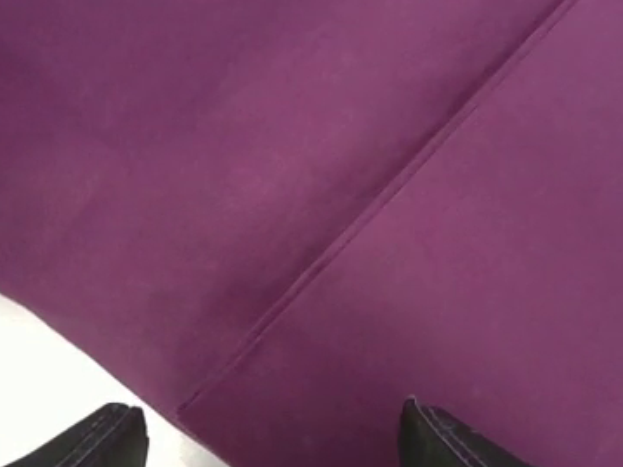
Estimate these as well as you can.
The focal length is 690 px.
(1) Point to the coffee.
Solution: Not found.
(2) How far would my fingertips travel in a straight line to get to the cloth seen at [502, 223]?
Solution: Approx. 3 inches.
